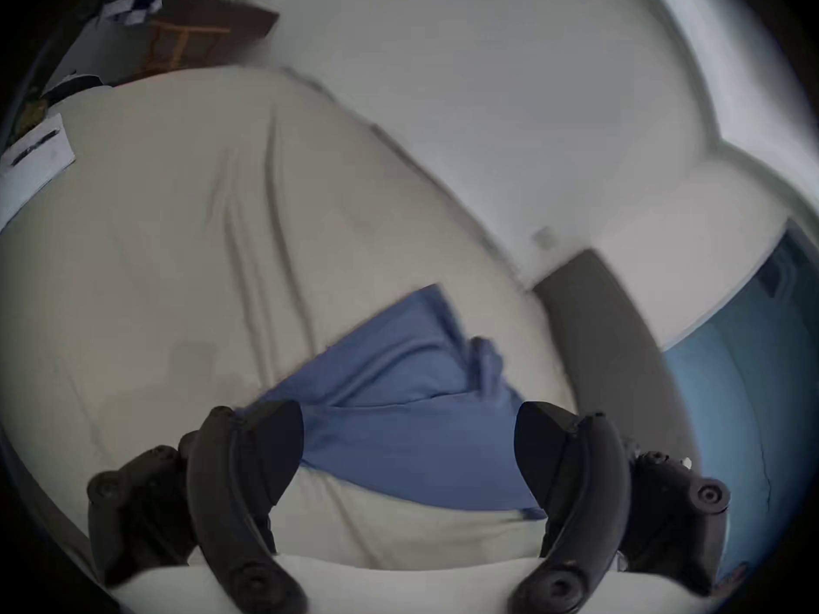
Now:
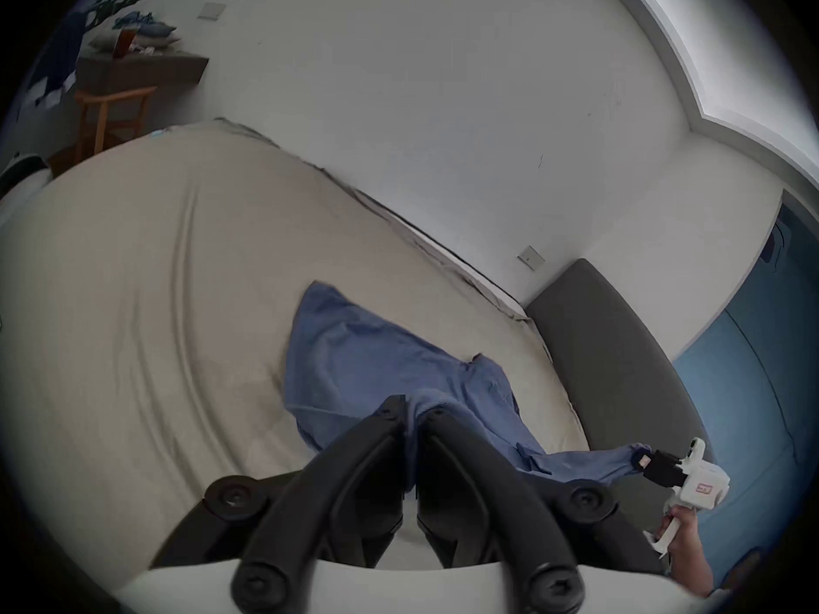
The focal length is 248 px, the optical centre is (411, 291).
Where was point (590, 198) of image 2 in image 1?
[606, 193]
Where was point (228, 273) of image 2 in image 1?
[309, 173]
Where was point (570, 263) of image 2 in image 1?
[581, 250]
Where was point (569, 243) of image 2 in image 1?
[581, 231]
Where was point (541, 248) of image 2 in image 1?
[557, 230]
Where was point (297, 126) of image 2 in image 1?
[356, 86]
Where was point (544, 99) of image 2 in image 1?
[576, 98]
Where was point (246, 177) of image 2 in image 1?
[315, 116]
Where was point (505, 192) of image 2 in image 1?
[530, 173]
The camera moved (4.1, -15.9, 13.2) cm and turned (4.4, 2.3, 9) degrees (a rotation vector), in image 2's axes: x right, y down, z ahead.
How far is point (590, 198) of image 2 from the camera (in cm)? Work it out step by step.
In image 1: (606, 193)
Lens distortion: too large to triangulate
Depth ≈ 106.5 cm
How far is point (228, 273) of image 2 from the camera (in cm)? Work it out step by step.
In image 1: (309, 173)
Lens distortion: too large to triangulate
Depth ≈ 36.8 cm
